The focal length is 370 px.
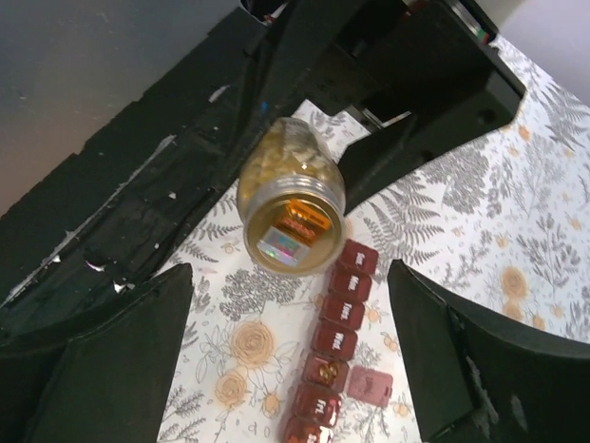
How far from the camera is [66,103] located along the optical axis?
35.9 centimetres

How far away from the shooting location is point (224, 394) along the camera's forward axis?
1.050 ft

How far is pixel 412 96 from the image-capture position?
182mm

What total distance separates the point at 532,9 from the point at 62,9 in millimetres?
660

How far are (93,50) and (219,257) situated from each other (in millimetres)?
253

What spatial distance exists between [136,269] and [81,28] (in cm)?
26.5

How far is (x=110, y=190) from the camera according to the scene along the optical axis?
13.55 inches

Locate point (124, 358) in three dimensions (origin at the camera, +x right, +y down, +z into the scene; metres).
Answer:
(-0.042, 0.034, 0.091)

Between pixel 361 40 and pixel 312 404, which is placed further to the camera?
pixel 312 404

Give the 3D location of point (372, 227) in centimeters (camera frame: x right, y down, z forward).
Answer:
(8.7, 0.7, 41.6)

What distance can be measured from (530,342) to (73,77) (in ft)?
1.42

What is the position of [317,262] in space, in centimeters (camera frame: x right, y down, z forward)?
(0.9, 1.7, 15.1)

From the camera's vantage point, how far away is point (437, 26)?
0.15m

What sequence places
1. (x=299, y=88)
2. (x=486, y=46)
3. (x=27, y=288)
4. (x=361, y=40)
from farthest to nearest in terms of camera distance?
(x=27, y=288)
(x=299, y=88)
(x=361, y=40)
(x=486, y=46)

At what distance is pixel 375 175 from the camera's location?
184mm

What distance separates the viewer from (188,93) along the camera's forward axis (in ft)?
1.31

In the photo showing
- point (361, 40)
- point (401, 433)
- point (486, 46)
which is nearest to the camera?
point (486, 46)

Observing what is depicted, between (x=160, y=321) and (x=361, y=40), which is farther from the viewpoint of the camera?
(x=361, y=40)

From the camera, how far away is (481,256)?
1.471 ft

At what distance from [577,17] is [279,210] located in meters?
0.68

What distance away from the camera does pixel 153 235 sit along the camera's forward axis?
34.7 cm

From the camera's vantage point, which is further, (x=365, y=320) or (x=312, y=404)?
(x=365, y=320)

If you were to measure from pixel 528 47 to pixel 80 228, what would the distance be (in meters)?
0.72
